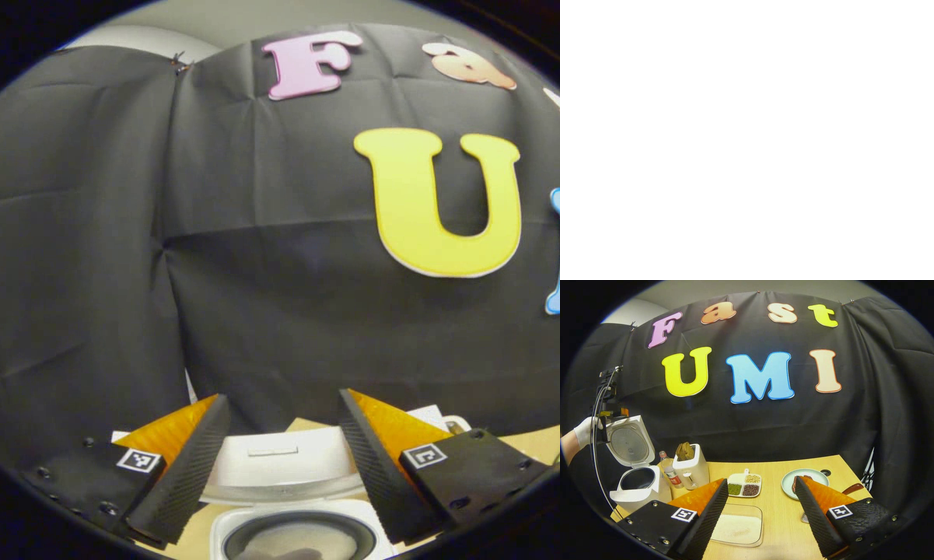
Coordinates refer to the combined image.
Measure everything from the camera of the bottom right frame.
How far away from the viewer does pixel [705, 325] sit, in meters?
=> 0.631 meters
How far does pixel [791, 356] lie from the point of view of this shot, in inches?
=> 26.0 inches
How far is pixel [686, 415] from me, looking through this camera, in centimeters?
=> 76.1 centimeters
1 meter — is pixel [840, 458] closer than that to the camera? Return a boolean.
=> true
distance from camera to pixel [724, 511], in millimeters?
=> 365 millimeters
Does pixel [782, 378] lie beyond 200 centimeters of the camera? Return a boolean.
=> false
